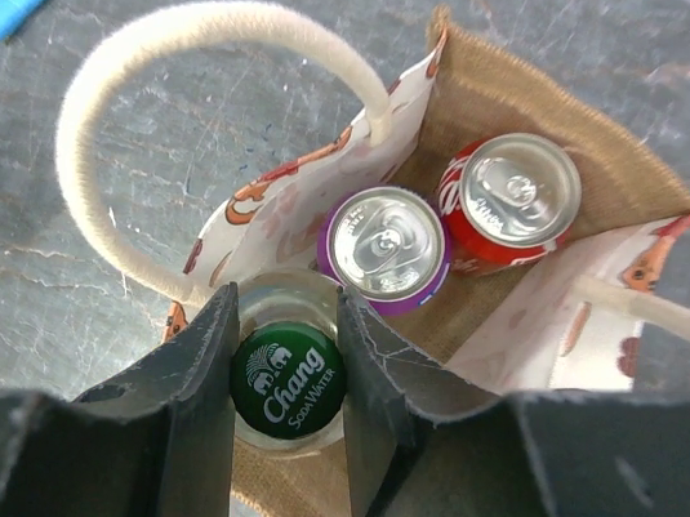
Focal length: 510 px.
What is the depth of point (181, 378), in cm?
8.0
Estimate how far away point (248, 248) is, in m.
0.241
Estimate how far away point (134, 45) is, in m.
0.121
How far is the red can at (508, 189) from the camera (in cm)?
24.1
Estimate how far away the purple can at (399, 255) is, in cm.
24.0
